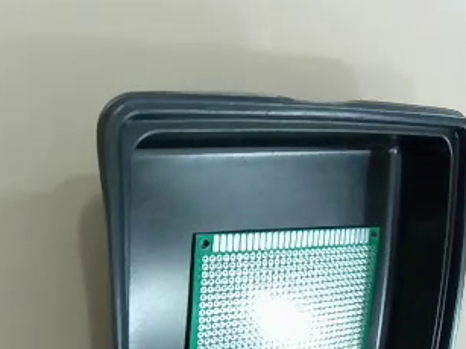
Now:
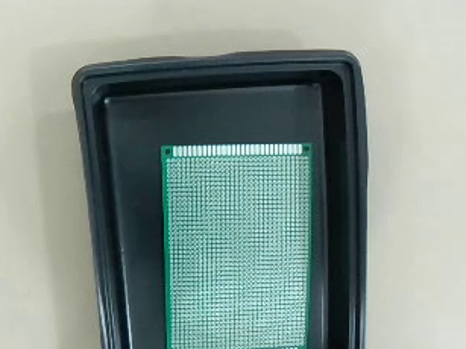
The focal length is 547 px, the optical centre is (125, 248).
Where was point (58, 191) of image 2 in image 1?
[21, 317]
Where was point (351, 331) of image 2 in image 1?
out of view
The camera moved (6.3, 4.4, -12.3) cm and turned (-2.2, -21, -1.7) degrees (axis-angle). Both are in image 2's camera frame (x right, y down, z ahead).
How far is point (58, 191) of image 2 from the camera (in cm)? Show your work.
Same point in image 1: (21, 317)
Lens distortion: small
Without the rotation = (21, 317) rotated by (2.2, 21, 1.7) degrees = (222, 295)
Parallax in x = 222 - 58 = 164 px
Pixels from centre = 222 - 125 = 97 px
Depth = (focal length × move right - pixels from centre × move ahead) / parallax = (547 × 6.3 - 97 × (-12.3)) / 164 = (3446.1 - (-1193.1)) / 164 = 4639.2 / 164 = 28.3 cm
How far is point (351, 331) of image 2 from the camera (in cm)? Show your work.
Same point in image 1: out of view, so can't triangulate
Depth by eye ≈ 26.6 cm
